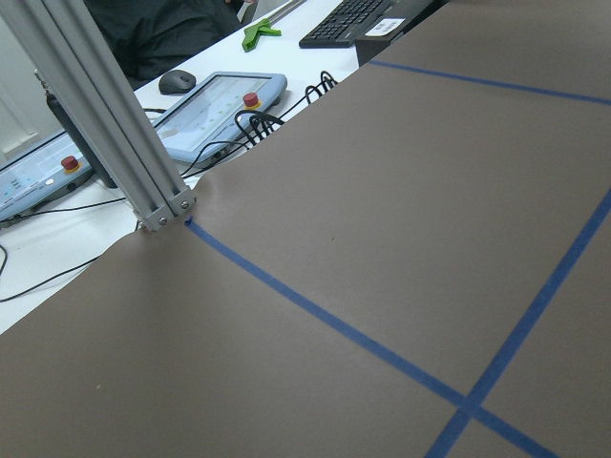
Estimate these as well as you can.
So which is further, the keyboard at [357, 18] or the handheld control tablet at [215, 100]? keyboard
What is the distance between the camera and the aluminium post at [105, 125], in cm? 44
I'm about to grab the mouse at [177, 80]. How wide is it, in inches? 3
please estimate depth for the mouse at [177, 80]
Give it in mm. 1002
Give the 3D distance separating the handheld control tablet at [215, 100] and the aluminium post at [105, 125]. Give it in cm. 47
